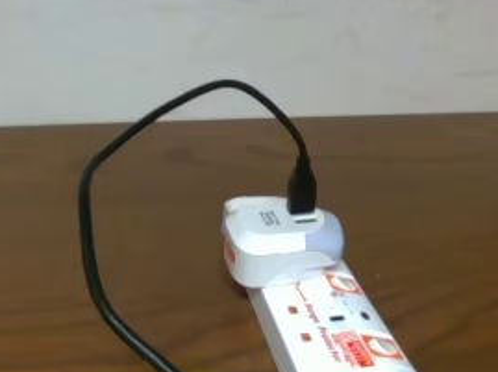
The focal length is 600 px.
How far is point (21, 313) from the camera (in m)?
0.362
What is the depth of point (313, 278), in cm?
36.4
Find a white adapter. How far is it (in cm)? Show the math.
Pixel: (284, 245)
Edges: (224, 242), (343, 242)
Span in pixels = 343 - 224 = 119 px
Physical span: about 7.3 cm
Distance from the camera = focal length * physical span / span in pixels = 600 * 7.3 / 119 = 36.8 cm
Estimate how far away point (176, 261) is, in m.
0.414
